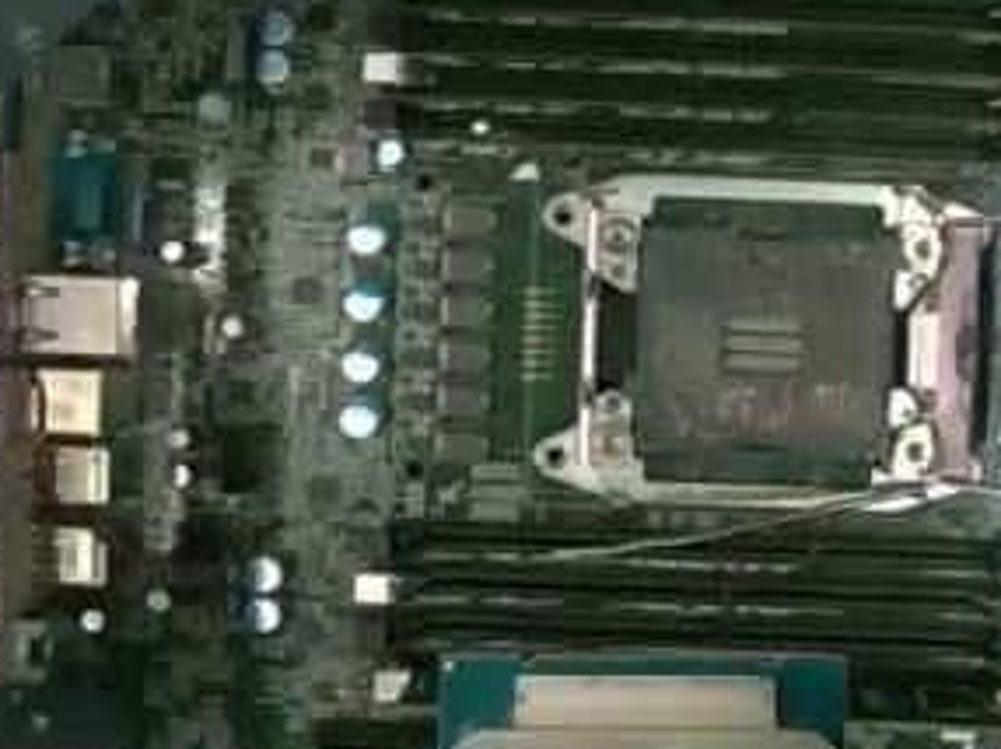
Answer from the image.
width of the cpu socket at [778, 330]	9.0 cm
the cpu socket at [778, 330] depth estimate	32.1 cm
